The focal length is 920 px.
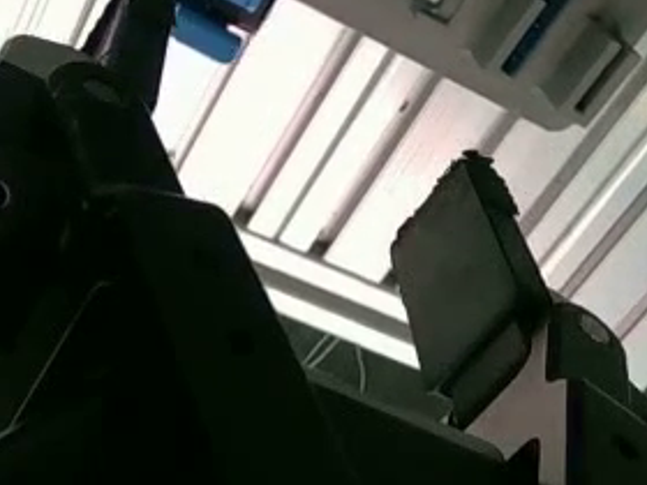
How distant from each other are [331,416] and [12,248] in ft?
0.131

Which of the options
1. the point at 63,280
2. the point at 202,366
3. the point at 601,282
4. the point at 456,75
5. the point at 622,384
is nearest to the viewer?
the point at 202,366

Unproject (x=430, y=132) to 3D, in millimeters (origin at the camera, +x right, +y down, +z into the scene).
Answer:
(46, -48, 404)

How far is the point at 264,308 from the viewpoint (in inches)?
3.34

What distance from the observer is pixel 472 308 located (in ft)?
0.438

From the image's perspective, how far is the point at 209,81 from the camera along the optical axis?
14.99 inches

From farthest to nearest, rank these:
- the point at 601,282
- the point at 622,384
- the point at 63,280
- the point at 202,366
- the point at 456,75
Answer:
the point at 601,282 → the point at 456,75 → the point at 622,384 → the point at 63,280 → the point at 202,366

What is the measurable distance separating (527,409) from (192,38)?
0.400 ft

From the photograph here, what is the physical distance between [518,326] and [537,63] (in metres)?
0.272

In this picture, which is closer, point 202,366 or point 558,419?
point 202,366

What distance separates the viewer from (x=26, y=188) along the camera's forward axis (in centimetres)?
9.8

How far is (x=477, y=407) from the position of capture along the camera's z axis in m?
0.125

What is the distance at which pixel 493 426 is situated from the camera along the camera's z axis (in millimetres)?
117

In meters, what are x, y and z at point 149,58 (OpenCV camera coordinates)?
(-0.025, -0.027, 0.129)

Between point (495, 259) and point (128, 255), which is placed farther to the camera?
point (495, 259)

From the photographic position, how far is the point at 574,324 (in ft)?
0.404

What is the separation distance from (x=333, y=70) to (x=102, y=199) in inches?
11.88

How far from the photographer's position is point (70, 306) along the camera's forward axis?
0.092m

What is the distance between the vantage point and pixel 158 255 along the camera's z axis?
0.084m

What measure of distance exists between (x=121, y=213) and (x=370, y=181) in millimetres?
333

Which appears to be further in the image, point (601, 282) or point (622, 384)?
point (601, 282)

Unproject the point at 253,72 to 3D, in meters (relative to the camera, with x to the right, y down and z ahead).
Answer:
(-0.030, -0.071, 0.380)

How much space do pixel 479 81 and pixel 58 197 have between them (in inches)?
11.98
